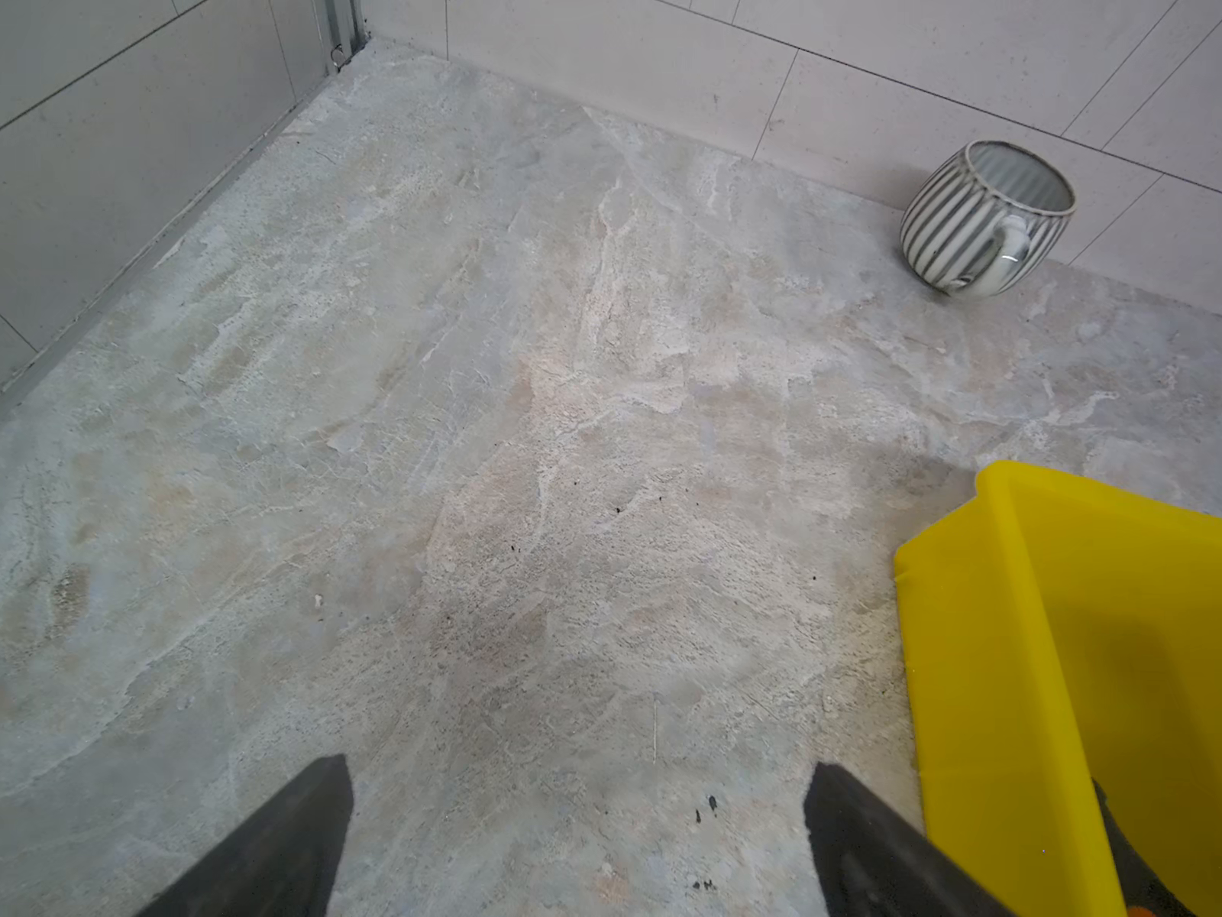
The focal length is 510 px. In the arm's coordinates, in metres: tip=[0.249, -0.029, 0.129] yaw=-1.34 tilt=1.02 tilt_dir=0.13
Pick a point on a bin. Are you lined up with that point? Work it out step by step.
Bin: at (1139, 635)
Going straight down, the gripper lands at: (525, 796)
Gap right in the picture ~ 0.330 m
Gap up in the picture ~ 0.069 m
Picture right, in the arm's axes = (cos(yaw), sin(yaw)) = (cos(-1.34), sin(-1.34)) = (0.229, -0.973)
Picture up, in the arm's axes = (-sin(yaw), cos(yaw)) = (0.973, 0.229)
Move = gap right * picture right + gap up * picture up = 0.330 * (0.229, -0.973) + 0.069 * (0.973, 0.229) = (0.143, -0.305) m
New position = tip + move = (0.249, -0.029) + (0.143, -0.305) = (0.392, -0.334) m
Distance to move = sqrt(0.143**2 + (-0.305)**2) = 0.337 m
Lined up (within 0.02 m)? 0.337 >= 0.02, so no
